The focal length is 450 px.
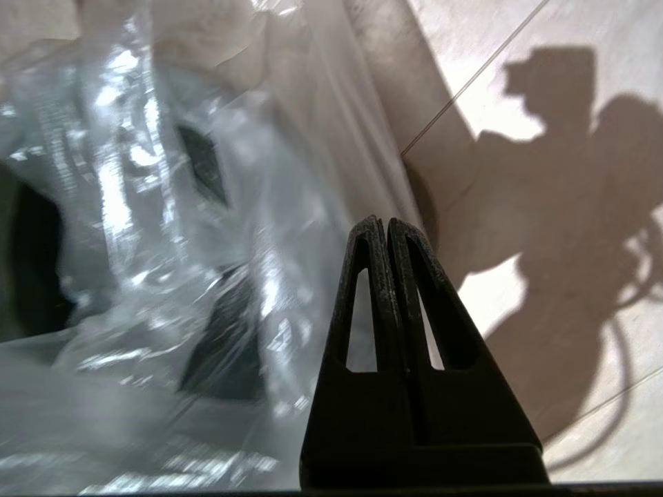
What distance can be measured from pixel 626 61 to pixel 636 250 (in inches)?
5.94

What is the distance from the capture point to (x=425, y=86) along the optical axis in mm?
389

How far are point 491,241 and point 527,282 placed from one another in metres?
0.050

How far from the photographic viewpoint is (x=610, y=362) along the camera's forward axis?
38.7 cm

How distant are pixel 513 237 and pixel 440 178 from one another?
0.278 ft

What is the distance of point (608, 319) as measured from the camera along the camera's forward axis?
0.379 m

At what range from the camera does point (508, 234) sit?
1.291ft

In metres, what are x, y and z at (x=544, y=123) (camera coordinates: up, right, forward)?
(0.104, 0.177, 0.359)

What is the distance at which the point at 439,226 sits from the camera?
16.45 inches

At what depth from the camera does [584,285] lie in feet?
1.245

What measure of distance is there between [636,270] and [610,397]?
4.93 inches

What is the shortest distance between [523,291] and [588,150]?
134mm

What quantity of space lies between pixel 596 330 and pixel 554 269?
0.222ft

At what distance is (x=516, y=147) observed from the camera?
1.222 ft

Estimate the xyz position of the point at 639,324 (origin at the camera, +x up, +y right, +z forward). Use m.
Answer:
(-0.067, 0.268, 0.370)

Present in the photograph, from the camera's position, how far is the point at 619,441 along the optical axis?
0.403 metres

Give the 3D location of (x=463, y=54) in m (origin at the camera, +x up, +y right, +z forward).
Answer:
(0.164, 0.112, 0.370)

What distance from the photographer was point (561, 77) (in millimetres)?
346
